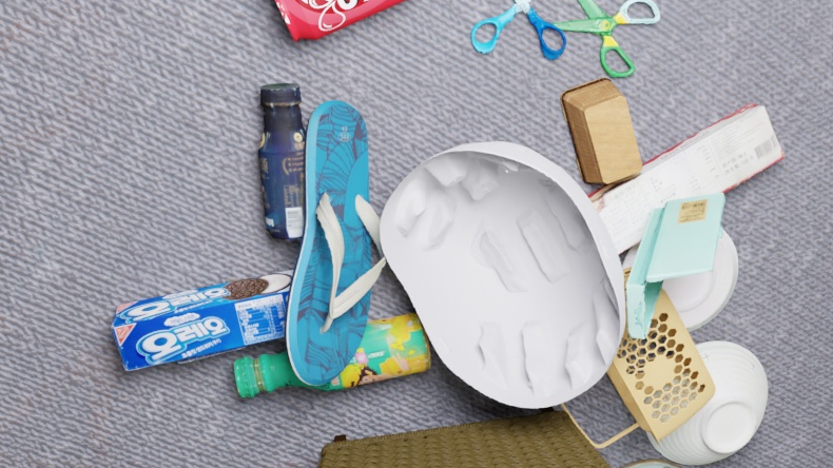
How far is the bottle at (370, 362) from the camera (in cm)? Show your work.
Edge pixels: (235, 381), (427, 339)
Physical size ≈ 21.8 cm
Apparent size = √((427 - 235)² + (381 - 339)²) = 197 px
Focal length ≈ 970 px
Distance = focal length · physical size / apparent size = 970 · 21.8 / 197 = 107.3 cm
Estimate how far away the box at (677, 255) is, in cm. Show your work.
Edge pixels: (694, 197), (644, 339)
Physical size ≈ 15.9 cm
Apparent size = √((694 - 644)² + (339 - 197)²) = 151 px
Distance = focal length · physical size / apparent size = 970 · 15.9 / 151 = 102.1 cm
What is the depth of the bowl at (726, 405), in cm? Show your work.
Edge pixels: (744, 347), (682, 464)
Physical size ≈ 16.9 cm
Apparent size = √((744 - 682)² + (464 - 347)²) = 132 px
Distance = focal length · physical size / apparent size = 970 · 16.9 / 132 = 124.2 cm
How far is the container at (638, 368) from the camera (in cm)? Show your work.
Edge pixels: (691, 337), (595, 447)
Physical size ≈ 17.2 cm
Apparent size = √((691 - 595)² + (447 - 337)²) = 146 px
Distance = focal length · physical size / apparent size = 970 · 17.2 / 146 = 114.3 cm
